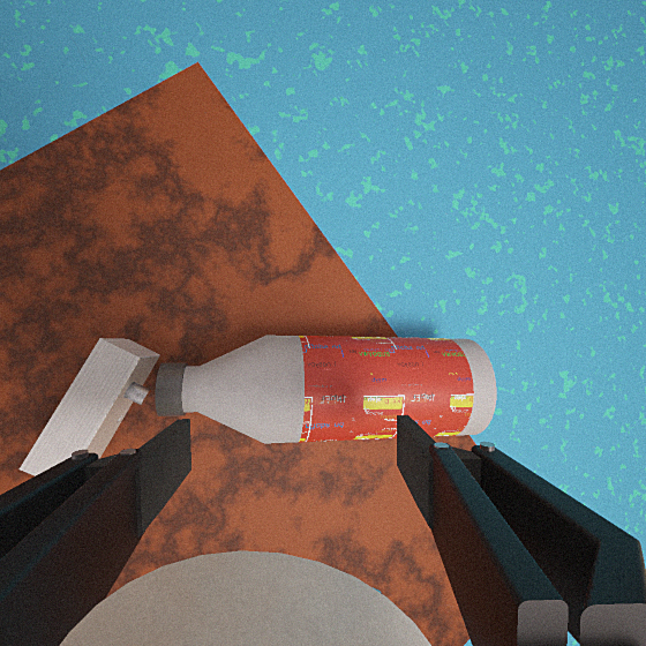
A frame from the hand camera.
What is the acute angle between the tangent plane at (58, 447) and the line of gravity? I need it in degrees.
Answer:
90
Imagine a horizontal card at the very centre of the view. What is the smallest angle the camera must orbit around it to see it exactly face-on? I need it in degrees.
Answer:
12
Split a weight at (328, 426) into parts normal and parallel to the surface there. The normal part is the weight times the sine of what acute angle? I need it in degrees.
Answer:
55
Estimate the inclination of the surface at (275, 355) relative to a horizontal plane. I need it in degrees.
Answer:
40
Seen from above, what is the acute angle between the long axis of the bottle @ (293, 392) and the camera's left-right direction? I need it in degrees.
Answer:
1
